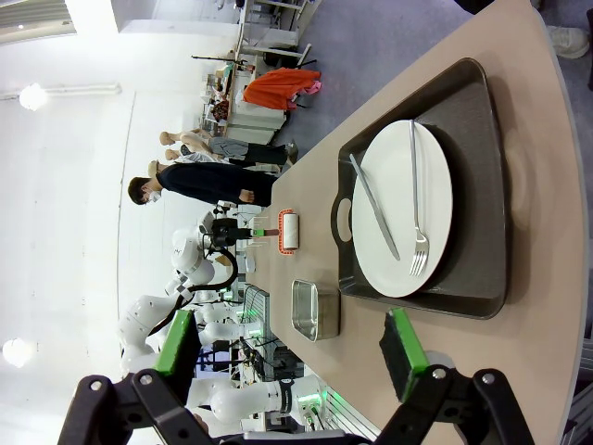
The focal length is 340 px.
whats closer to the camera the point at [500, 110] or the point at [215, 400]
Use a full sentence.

Out of the point at [500, 110] and the point at [215, 400], closest to the camera is the point at [500, 110].

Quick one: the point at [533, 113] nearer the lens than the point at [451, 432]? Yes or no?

Yes

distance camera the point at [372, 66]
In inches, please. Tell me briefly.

The point at [372, 66] sits 89 inches from the camera.

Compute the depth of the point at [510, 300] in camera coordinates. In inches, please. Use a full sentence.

The range from the camera to the point at [510, 300] is 12 inches.

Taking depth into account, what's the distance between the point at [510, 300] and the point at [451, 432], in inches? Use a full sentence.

The actual distance between the point at [510, 300] and the point at [451, 432] is close to 7 inches.

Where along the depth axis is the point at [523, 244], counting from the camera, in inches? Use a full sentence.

The point at [523, 244] appears at a camera distance of 11 inches.

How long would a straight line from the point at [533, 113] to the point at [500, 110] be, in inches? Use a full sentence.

The distance from the point at [533, 113] to the point at [500, 110] is 2 inches.

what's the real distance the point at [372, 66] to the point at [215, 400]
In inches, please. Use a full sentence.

The estimated distance from the point at [215, 400] to the point at [372, 66] is 91 inches.

